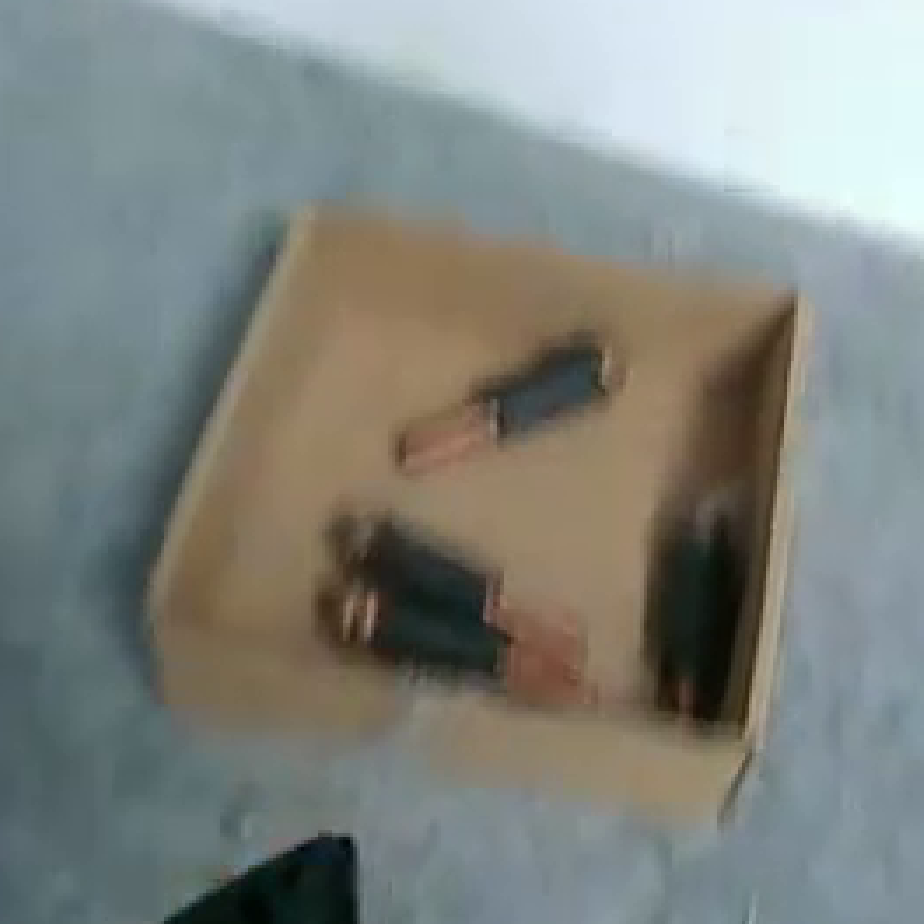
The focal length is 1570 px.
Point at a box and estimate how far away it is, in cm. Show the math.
Position in the image: (446, 701)
Opposite edges: (197, 442), (789, 567)
Size in the image = √((789 − 197)² + (567 − 442)²) = 605 px
Actual size ≈ 15.7 cm
Distance from the camera = focal length × actual size / size in the image = 1570 × 15.7 / 605 = 40.7 cm
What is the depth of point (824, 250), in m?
0.52
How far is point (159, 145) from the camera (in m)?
0.53
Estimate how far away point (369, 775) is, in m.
0.41
